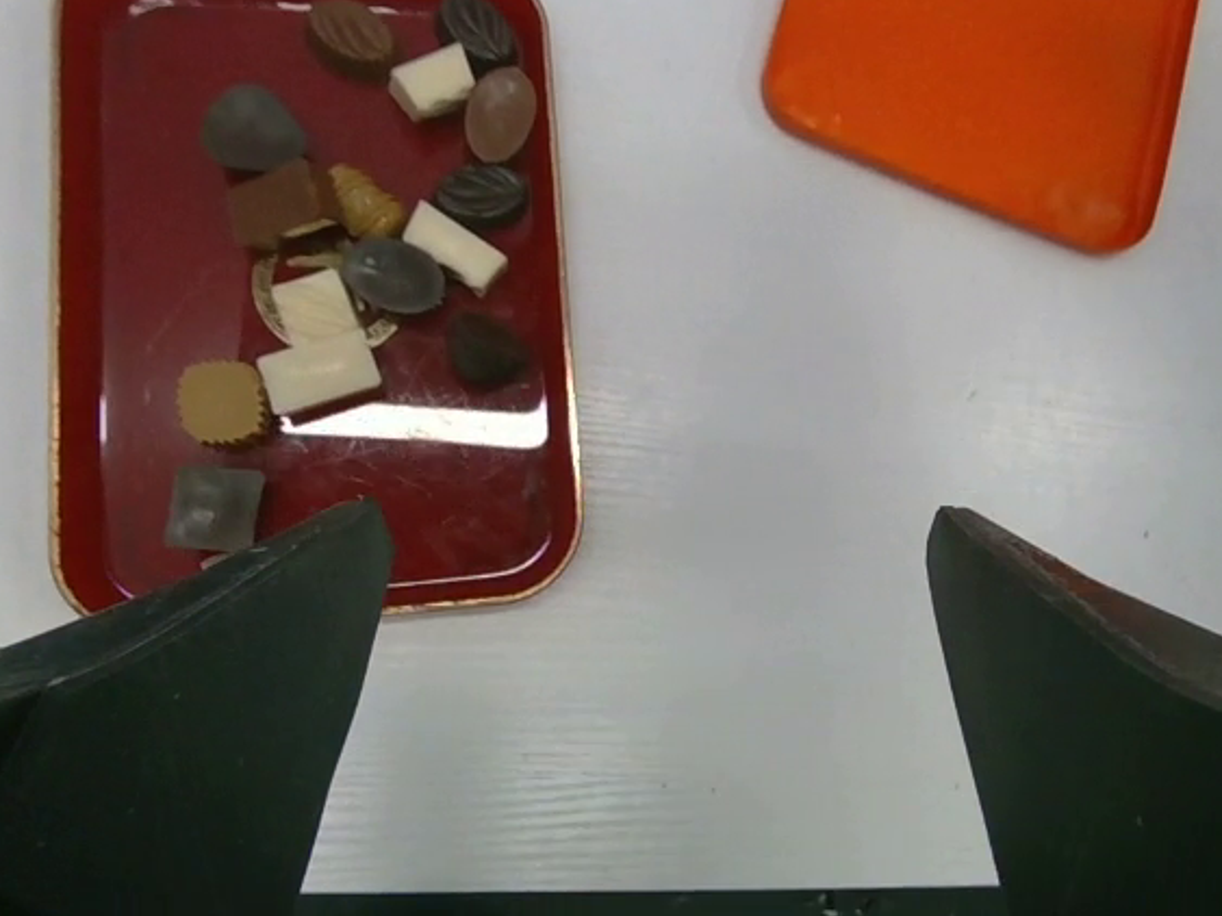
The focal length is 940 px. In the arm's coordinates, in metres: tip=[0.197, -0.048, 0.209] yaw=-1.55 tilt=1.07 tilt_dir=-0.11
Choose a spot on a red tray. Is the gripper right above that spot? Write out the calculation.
Red tray: pixel (181, 20)
Spot straight below the gripper: (566, 549)
Gap right in the picture ≈ -0.144 m
Gap up in the picture ≈ 0.190 m
Picture right, in the arm's axes = (cos(yaw), sin(yaw)) = (cos(-1.55), sin(-1.55)) = (0.021, -1.000)
Picture up, in the arm's axes = (-sin(yaw), cos(yaw)) = (1.000, 0.021)
Move = gap right × picture right + gap up × picture up = -0.144 × (0.021, -1.000) + 0.190 × (1.000, 0.021) = (0.187, 0.148) m
Target = tip + move = (0.197, -0.048) + (0.187, 0.148) = (0.384, 0.100) m
Length of the move = √(0.187² + 0.148²) = 0.238 m
Lined up (within 0.02 m)? 0.238 ≥ 0.02, so no
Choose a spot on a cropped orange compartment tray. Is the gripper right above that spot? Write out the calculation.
Cropped orange compartment tray: pixel (986, 16)
Spot straight below the gripper: (566, 549)
Gap right in the picture ≈ 0.182 m
Gap up in the picture ≈ 0.237 m
Picture right, in the arm's axes = (cos(yaw), sin(yaw)) = (cos(-1.55), sin(-1.55)) = (0.021, -1.000)
Picture up, in the arm's axes = (-sin(yaw), cos(yaw)) = (1.000, 0.021)
Move = gap right × picture right + gap up × picture up = 0.182 × (0.021, -1.000) + 0.237 × (1.000, 0.021) = (0.241, -0.177) m
Target = tip + move = (0.197, -0.048) + (0.241, -0.177) = (0.438, -0.225) m
Length of the move = √(0.241² + (-0.177)²) = 0.299 m
Lined up (within 0.02 m)? 0.299 ≥ 0.02, so no
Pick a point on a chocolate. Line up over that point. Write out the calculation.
Chocolate: pixel (252, 135)
Spot straight below the gripper: (566, 549)
Gap right in the picture ≈ -0.111 m
Gap up in the picture ≈ 0.138 m
Picture right, in the arm's axes = (cos(yaw), sin(yaw)) = (cos(-1.55), sin(-1.55)) = (0.021, -1.000)
Picture up, in the arm's axes = (-sin(yaw), cos(yaw)) = (1.000, 0.021)
Move = gap right × picture right + gap up × picture up = -0.111 × (0.021, -1.000) + 0.138 × (1.000, 0.021) = (0.136, 0.114) m
Target = tip + move = (0.197, -0.048) + (0.136, 0.114) = (0.333, 0.066) m
Length of the move = √(0.136² + 0.114²) = 0.177 m
Lined up before the move (within 0.02 m)? 0.177 ≥ 0.02, so no
